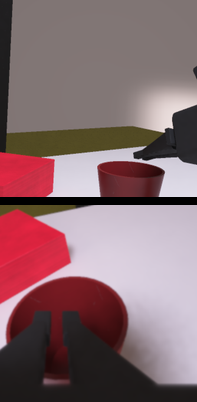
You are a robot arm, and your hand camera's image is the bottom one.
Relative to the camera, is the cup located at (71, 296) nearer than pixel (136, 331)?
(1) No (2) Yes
(2) Yes

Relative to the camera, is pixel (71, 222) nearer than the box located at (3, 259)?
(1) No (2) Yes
(1) No

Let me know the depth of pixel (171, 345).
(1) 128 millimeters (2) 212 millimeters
(2) 212 millimeters

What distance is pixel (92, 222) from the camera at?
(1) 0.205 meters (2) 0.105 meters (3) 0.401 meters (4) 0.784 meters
(3) 0.401 meters

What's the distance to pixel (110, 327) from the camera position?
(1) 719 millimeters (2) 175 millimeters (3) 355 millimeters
(2) 175 millimeters

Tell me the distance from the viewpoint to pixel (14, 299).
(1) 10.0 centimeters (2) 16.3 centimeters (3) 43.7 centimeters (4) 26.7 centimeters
(4) 26.7 centimeters

